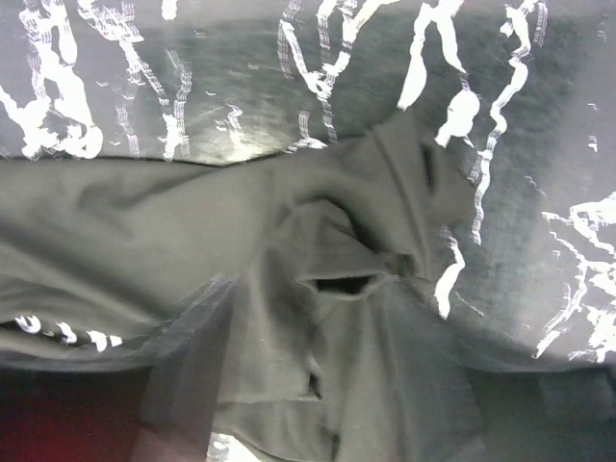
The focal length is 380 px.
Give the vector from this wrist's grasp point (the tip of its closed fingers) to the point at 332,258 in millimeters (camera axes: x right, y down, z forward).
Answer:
(11, -9, 21)

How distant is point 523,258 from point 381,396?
0.109 metres

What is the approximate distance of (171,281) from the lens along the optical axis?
0.826ft

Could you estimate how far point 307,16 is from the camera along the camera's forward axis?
18.5 centimetres

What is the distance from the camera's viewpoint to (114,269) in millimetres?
257

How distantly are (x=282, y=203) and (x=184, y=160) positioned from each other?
69mm

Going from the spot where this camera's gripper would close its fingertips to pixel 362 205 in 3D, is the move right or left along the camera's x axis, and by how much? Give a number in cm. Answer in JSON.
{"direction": "right", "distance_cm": 2.6}

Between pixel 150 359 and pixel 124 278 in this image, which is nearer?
pixel 150 359

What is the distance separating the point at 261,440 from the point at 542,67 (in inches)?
10.19

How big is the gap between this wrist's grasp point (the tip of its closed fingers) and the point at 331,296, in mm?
33

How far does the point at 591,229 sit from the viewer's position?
0.638 feet

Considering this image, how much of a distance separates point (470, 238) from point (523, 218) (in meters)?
0.028

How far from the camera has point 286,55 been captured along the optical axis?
0.634 feet

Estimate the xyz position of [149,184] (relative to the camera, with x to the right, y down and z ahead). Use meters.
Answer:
(-0.100, -0.031, 0.232)

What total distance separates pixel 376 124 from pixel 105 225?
0.186 m

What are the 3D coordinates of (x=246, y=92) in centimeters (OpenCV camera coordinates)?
(-3.5, -7.7, 20.4)

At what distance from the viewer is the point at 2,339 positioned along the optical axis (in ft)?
0.963

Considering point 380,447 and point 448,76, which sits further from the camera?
point 380,447

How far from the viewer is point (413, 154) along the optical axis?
180mm

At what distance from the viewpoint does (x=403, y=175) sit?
178mm

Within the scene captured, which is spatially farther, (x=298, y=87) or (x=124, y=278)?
(x=124, y=278)

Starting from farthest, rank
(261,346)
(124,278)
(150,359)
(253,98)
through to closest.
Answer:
(124,278) → (253,98) → (261,346) → (150,359)

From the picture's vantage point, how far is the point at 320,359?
0.216m

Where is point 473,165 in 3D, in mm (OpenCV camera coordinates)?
(84, -36, 195)

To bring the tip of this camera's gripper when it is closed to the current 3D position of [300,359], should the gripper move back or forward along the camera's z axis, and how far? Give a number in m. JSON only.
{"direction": "forward", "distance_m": 0.027}

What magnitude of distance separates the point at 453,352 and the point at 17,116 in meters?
0.283

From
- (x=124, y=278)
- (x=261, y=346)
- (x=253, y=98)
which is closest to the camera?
(x=261, y=346)
